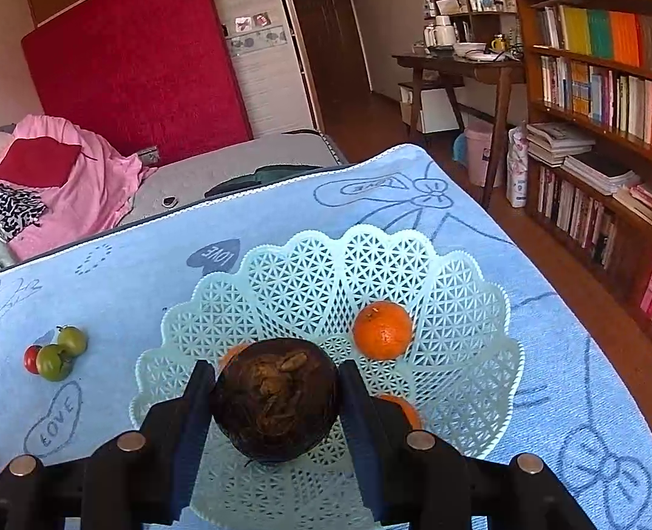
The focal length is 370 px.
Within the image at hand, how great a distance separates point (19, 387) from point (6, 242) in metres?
0.98

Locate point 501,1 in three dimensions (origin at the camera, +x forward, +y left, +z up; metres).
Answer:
(1.464, -0.997, 1.388)

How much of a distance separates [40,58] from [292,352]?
3731 millimetres

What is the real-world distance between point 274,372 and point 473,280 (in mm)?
151

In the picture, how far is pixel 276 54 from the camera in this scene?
2.90 m

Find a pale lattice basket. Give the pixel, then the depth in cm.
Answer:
(453, 298), 22.5 cm

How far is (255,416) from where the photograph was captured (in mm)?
99

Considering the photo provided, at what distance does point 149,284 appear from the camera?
1.198 ft

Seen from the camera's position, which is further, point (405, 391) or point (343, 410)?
point (405, 391)

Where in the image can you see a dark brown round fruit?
[275, 399]

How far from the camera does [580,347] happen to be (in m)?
0.21

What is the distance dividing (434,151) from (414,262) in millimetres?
2601

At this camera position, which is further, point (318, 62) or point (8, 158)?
point (318, 62)

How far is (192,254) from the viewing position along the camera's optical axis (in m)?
0.40

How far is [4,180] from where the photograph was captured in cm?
120.6

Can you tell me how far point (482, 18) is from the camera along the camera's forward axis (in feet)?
5.43

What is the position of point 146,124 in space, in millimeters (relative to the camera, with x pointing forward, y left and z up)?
(2673, 1440, 1179)

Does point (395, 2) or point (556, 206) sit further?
point (395, 2)

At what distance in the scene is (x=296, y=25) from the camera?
2.83m
